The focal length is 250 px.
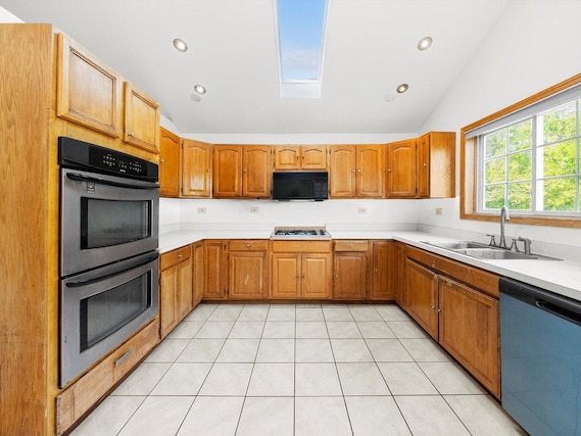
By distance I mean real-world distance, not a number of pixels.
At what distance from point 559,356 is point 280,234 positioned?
260 centimetres

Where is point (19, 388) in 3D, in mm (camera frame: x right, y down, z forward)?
(-1236, 781, 1211)

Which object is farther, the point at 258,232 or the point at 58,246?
the point at 258,232

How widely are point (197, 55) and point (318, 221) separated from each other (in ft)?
7.97

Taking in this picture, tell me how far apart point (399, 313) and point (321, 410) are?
1695 millimetres

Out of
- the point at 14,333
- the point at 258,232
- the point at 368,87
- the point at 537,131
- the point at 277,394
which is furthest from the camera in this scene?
the point at 258,232

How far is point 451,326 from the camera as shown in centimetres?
187

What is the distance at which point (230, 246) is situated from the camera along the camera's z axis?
3.14 metres

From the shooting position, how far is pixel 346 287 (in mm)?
3084

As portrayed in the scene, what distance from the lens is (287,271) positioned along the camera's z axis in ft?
10.2

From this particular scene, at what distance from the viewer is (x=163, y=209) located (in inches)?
130

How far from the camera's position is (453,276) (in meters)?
1.86

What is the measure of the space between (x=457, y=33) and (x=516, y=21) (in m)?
0.45

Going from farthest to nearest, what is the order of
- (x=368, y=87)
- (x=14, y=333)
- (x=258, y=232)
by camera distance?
(x=258, y=232) > (x=368, y=87) > (x=14, y=333)

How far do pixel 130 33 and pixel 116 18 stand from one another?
5.2 inches

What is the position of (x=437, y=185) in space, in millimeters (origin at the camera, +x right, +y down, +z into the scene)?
(1668, -369, 2818)

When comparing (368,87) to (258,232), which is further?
(258,232)

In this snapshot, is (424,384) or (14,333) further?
(424,384)

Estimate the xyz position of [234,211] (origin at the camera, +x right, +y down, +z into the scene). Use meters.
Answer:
(-0.81, -0.09, 3.74)

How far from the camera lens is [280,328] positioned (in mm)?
2517

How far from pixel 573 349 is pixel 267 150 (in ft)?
10.4

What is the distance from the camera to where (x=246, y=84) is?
298 centimetres

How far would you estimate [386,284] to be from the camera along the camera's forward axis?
3059 mm
